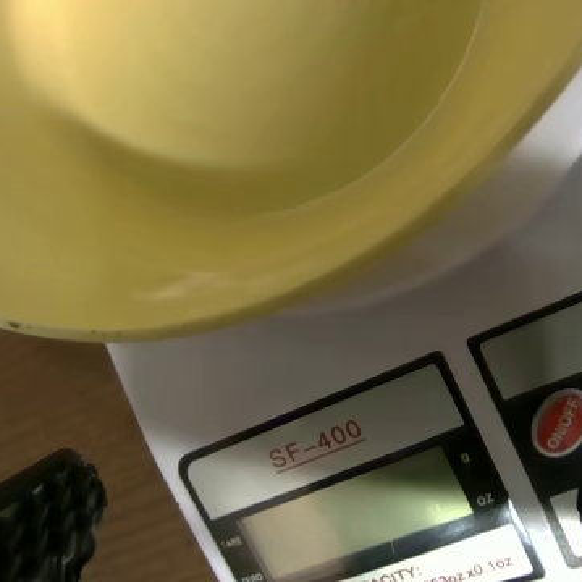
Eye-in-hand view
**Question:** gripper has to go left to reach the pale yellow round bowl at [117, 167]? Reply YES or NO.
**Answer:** YES

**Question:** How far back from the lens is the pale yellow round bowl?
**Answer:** ~0.099 meters

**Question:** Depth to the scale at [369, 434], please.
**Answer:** ~0.116 meters

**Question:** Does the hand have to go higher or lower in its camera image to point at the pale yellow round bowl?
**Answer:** up

